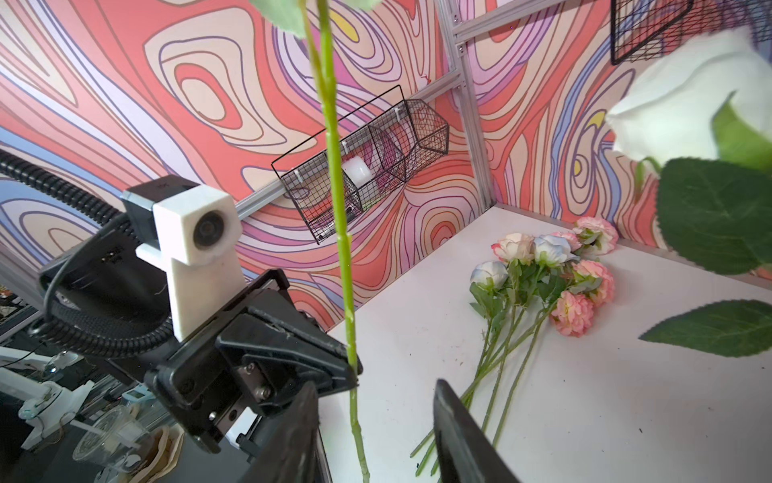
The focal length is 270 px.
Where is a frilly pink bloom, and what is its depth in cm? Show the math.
Position in the image: (572, 314)
Endpoints: (567, 335), (577, 294)
Span in pixels = √((577 − 567)² + (335 − 294)²) = 42 px
True span ≈ 6.9 cm
Distance from the camera = focal length × true span ÷ span in pixels = 270 × 6.9 ÷ 42 = 44.4 cm
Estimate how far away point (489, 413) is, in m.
0.433
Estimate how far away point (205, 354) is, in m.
0.151
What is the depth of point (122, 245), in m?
0.185
